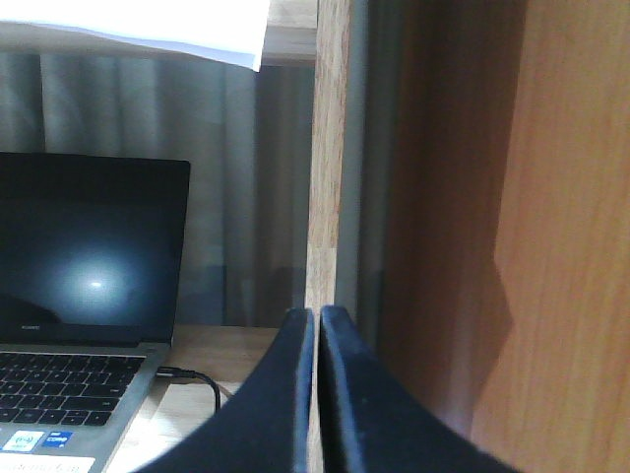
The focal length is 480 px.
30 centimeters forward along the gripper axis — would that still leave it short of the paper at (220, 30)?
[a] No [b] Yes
[a]
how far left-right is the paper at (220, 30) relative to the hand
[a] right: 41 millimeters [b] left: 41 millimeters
[b]
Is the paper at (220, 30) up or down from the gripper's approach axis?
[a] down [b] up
[b]
